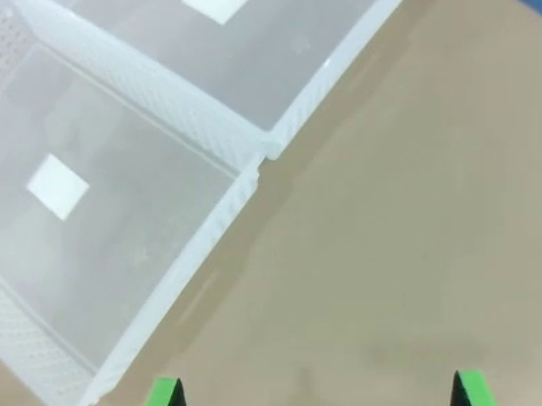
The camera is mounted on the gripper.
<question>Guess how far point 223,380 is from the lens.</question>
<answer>That's 13.3 in.</answer>
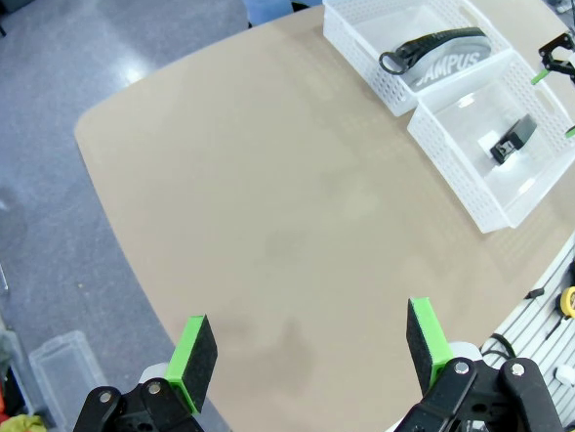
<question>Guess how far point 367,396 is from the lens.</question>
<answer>That's 15.2 in.</answer>
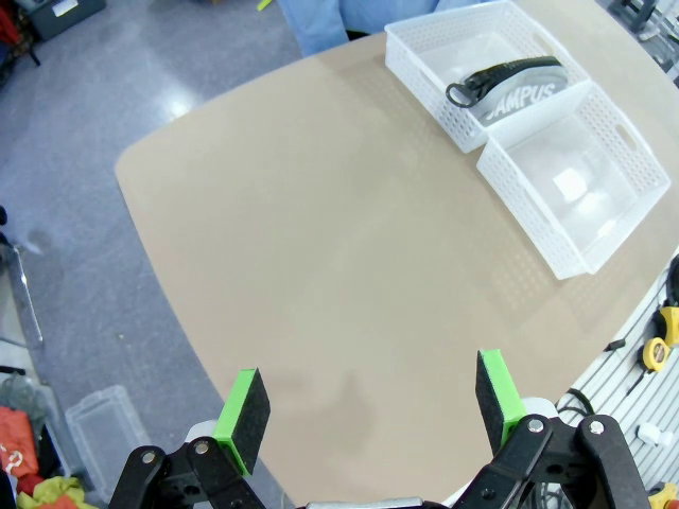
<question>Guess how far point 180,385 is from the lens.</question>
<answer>That's 47.9 in.</answer>
